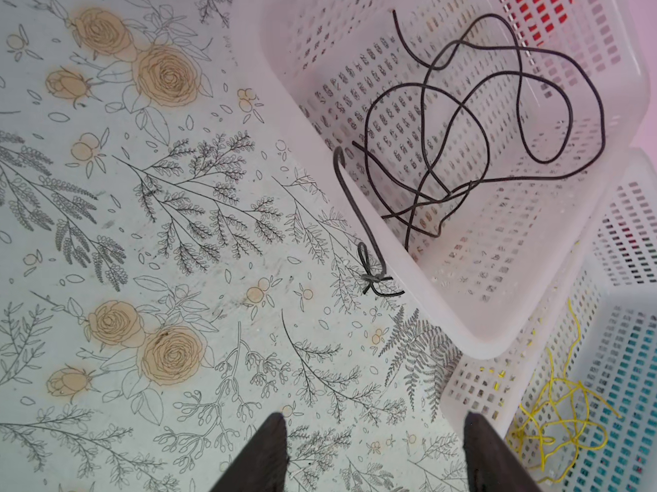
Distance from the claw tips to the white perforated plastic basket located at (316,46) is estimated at 24.7 cm.
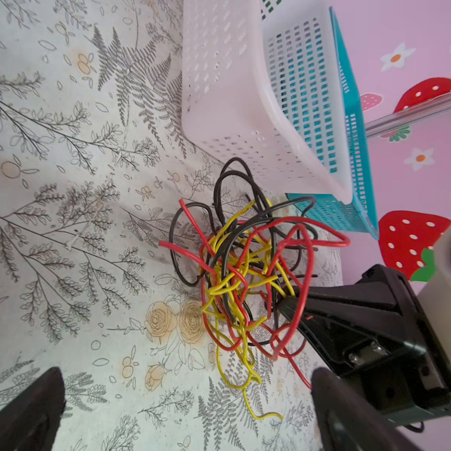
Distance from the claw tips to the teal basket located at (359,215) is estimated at 40.6 cm.
